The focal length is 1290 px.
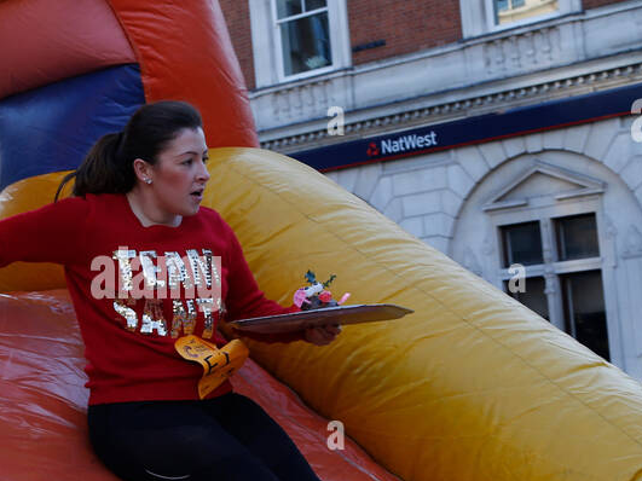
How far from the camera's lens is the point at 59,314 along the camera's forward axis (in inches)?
166

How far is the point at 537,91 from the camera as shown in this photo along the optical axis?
1514cm

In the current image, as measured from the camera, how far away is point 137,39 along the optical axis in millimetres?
4621

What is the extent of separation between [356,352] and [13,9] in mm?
1907

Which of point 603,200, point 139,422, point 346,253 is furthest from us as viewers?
point 603,200

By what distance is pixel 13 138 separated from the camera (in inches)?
194

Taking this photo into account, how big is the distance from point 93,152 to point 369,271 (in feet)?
3.36

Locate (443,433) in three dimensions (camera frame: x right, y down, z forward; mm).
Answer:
(348, 556, 3740)

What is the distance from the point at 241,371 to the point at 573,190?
1123 centimetres

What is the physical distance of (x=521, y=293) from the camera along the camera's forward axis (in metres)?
15.4

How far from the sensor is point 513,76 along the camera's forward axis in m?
15.3

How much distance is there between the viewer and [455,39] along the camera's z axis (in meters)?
16.0

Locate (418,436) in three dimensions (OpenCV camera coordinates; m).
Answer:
(0.28, 0.58, 3.80)

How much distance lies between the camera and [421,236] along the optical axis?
16.0 metres

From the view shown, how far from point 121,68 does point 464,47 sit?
1159 centimetres

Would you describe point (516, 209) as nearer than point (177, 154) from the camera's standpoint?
No

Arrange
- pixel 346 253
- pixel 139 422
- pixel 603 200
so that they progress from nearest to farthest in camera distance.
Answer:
pixel 139 422
pixel 346 253
pixel 603 200

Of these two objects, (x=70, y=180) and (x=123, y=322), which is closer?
(x=123, y=322)

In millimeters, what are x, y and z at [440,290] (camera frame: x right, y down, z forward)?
(362, 156, 4012)

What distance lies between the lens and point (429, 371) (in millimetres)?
3815

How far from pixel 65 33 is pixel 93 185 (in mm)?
1366

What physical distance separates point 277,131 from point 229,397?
14188 millimetres

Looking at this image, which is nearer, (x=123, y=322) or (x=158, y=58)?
(x=123, y=322)
